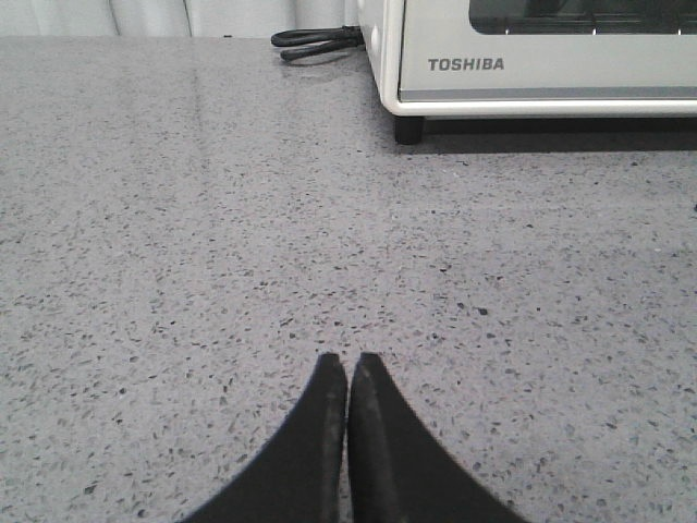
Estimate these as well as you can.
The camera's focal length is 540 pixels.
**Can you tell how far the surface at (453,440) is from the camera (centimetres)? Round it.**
16 cm

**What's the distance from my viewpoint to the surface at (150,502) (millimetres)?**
145 mm

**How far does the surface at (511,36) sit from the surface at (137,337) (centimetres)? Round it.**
23 cm

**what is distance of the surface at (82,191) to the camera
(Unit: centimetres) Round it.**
29 cm

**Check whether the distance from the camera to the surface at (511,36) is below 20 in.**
Yes

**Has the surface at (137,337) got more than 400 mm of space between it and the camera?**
No

